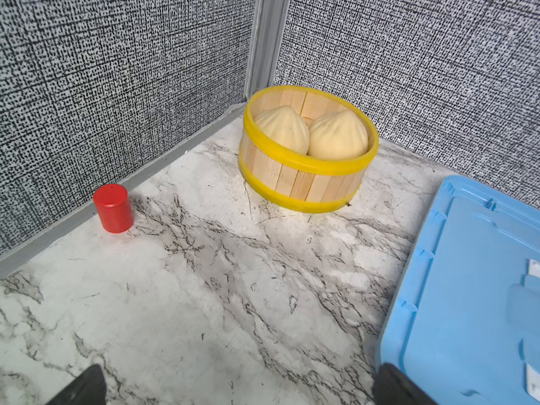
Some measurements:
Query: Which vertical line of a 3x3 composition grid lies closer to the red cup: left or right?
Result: Left
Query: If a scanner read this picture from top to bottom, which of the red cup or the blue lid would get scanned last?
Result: The blue lid
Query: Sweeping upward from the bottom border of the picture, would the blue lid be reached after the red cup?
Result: No
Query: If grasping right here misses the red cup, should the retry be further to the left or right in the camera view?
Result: Left
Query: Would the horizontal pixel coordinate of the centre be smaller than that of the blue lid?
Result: Yes
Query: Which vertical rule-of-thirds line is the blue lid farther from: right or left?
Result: Left
